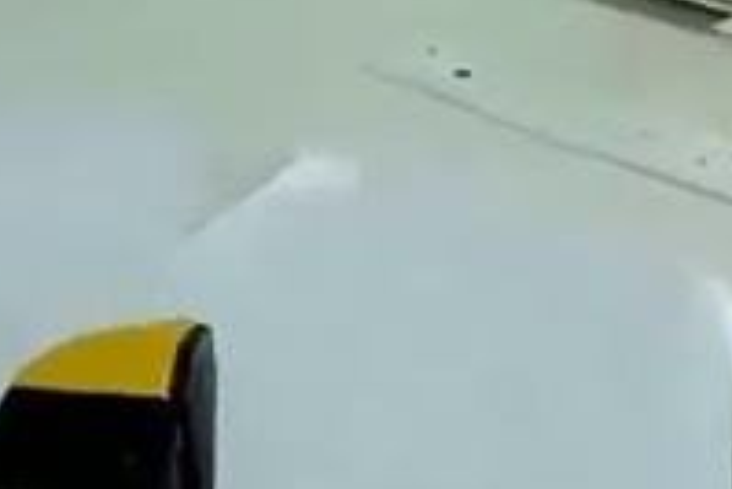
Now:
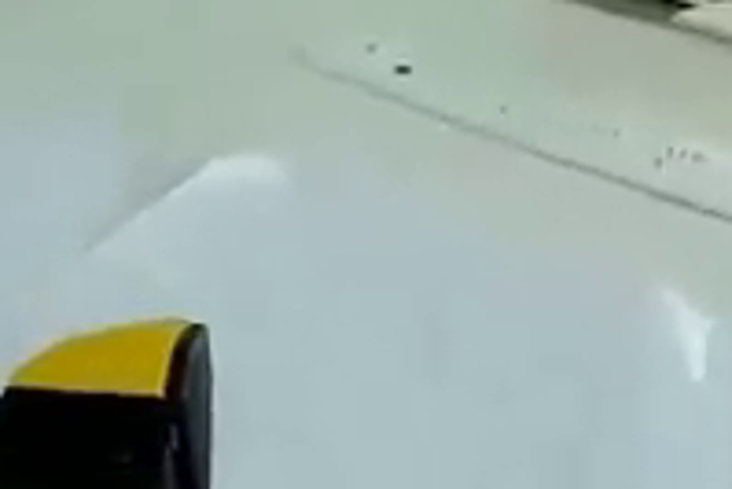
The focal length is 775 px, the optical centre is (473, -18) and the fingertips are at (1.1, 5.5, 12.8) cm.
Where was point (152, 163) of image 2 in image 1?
[225, 163]
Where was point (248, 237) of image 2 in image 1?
[322, 231]
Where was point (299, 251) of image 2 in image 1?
[370, 244]
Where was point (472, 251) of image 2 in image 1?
[530, 244]
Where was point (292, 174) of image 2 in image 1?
[362, 173]
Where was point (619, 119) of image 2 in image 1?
[662, 121]
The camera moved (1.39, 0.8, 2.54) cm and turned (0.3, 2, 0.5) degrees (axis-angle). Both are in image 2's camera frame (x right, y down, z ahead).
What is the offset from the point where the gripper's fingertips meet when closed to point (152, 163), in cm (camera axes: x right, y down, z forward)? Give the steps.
Match in image 1: (225, 163)
Lens distortion: too large to triangulate
Depth ≈ 30.8 cm
Right of the camera ≈ -13.9 cm
Down from the camera ≈ 7.8 cm
Offset = (right, down, depth) - fingertips = (-13.9, 7.8, 30.8) - (1.1, 5.5, 12.8) = (-15.0, 2.3, 18.0) cm
Between the fingers? no
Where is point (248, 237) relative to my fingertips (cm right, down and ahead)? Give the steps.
Match in image 1: (322, 231)
Lens distortion: too large to triangulate
Depth ≈ 26.9 cm
Right of the camera ≈ -8.4 cm
Down from the camera ≈ 9.5 cm
Offset = (right, down, depth) - fingertips = (-8.4, 9.5, 26.9) - (1.1, 5.5, 12.8) = (-9.5, 4.0, 14.1) cm
Between the fingers? no
